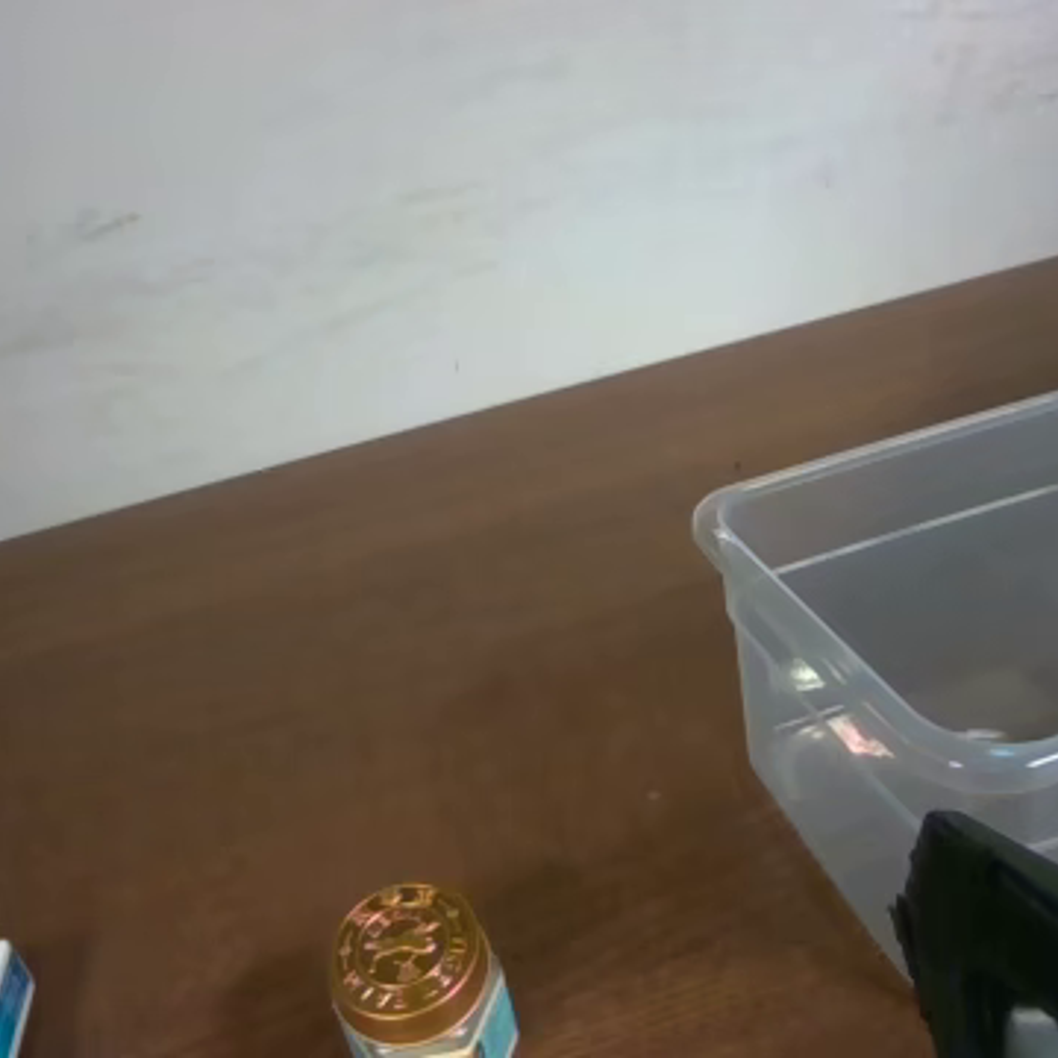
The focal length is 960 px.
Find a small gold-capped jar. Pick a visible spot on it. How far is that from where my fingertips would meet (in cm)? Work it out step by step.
Where the fingertips would meet: pixel (445, 868), depth ≈ 9.5 cm
Small gold-capped jar: pixel (421, 994), depth ≈ 21.7 cm
Forward = object depth − fingertip depth = 21.7 − 9.5 = 12.2 cm
Right of the fingertips ≈ -0.7 cm
Down from the fingertips ≈ 7.2 cm
Total distance = √(forward² + right² + down²) = √(12.2² + (-0.7)² + 7.2²) = 14.2 cm
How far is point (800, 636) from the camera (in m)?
0.241
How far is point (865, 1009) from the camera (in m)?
0.247
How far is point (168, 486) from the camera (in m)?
0.613
